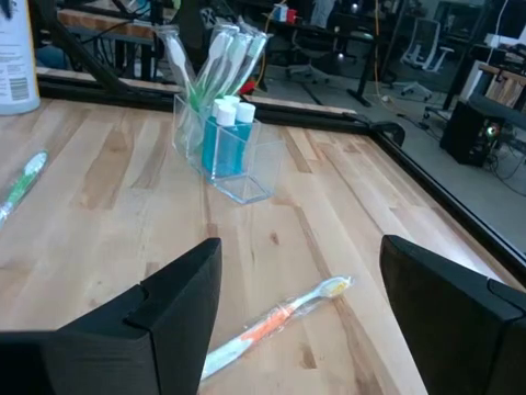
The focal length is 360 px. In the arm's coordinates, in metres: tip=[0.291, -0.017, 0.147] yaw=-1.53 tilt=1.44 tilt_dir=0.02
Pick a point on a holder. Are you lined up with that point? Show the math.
Holder: at (233, 154)
Spot straight below the gripper: below the image
Error right in the image ≈ -0.045 m
Error up in the image ≈ 0.347 m
Image right, in the arm's axes = (cos(yaw), sin(yaw)) = (cos(-1.53), sin(-1.53)) = (0.041, -0.999)
Image up, in the arm's axes = (-sin(yaw), cos(yaw)) = (0.999, 0.041)
Move = error right × image right + error up × image up = -0.045 × (0.041, -0.999) + 0.347 × (0.999, 0.041) = (0.345, 0.059) m
Goal = tip + move = (0.291, -0.017) + (0.345, 0.059) = (0.636, 0.042) m
Length of the move = √(0.345² + 0.059²) = 0.350 m
Lined up (within 0.02 m)? 0.350 ≥ 0.02, so no
